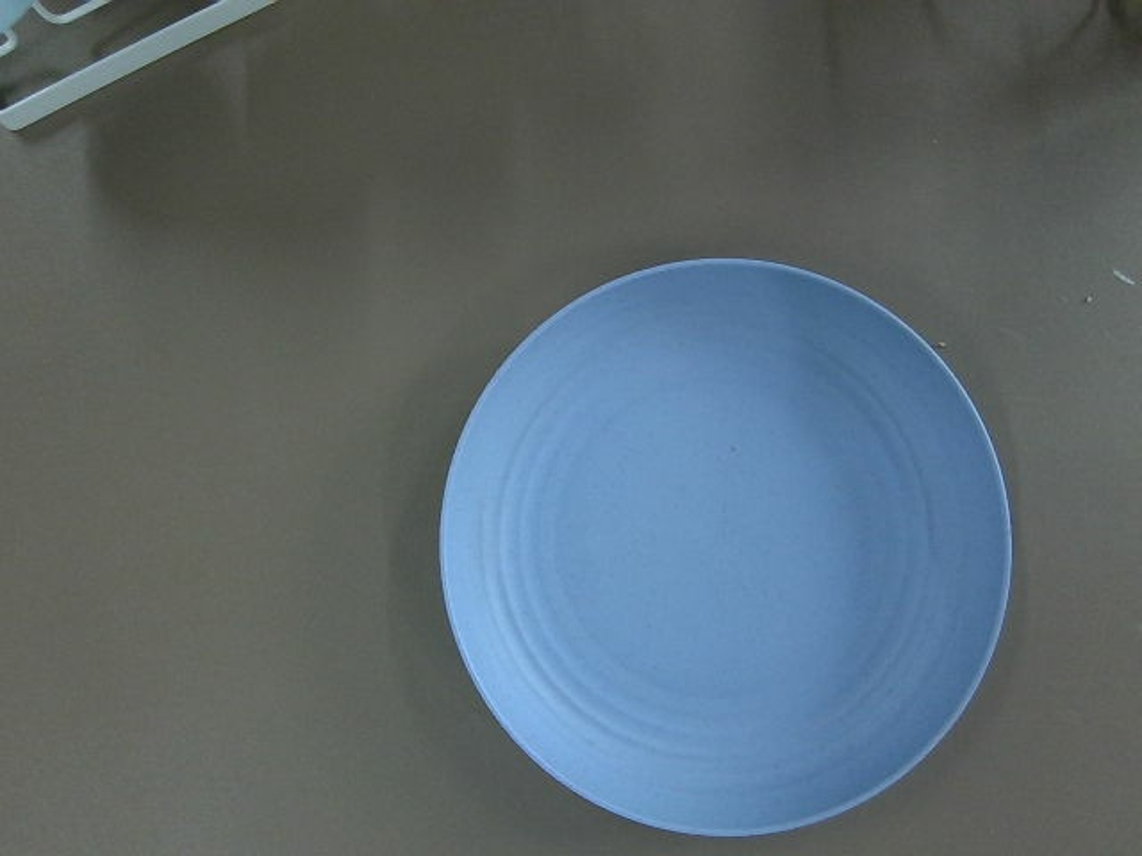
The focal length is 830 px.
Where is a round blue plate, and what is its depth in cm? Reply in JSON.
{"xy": [727, 526], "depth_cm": 35.3}
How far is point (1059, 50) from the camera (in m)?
0.367
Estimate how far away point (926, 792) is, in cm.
35.1
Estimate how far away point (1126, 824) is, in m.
0.350
